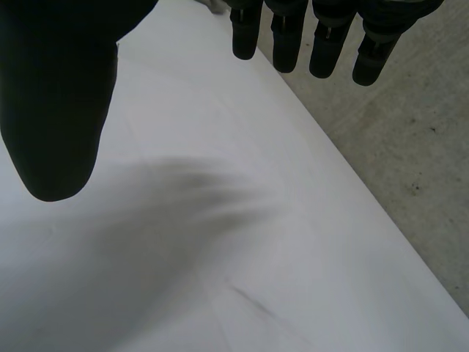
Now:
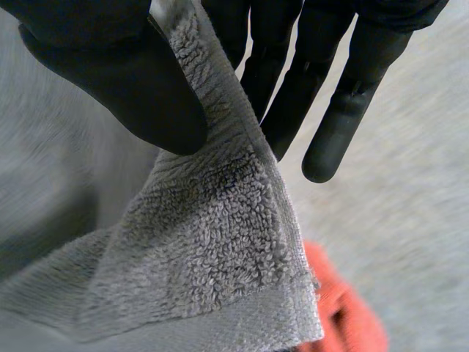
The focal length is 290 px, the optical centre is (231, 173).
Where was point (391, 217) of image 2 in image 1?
out of view
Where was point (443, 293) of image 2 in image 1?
out of view
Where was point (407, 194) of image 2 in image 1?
out of view
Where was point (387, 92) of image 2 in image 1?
out of view
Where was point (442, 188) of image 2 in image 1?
out of view
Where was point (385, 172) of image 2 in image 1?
out of view
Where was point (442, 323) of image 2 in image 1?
out of view
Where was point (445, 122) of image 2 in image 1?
out of view
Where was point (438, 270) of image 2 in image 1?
out of view
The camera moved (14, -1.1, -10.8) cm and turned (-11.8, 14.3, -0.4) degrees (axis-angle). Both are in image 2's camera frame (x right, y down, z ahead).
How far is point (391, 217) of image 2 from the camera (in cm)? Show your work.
Same point in image 1: out of view, so can't triangulate
Estimated depth: about 65.2 cm
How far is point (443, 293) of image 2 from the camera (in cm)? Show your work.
Same point in image 1: out of view, so can't triangulate
Estimated depth: about 63.5 cm
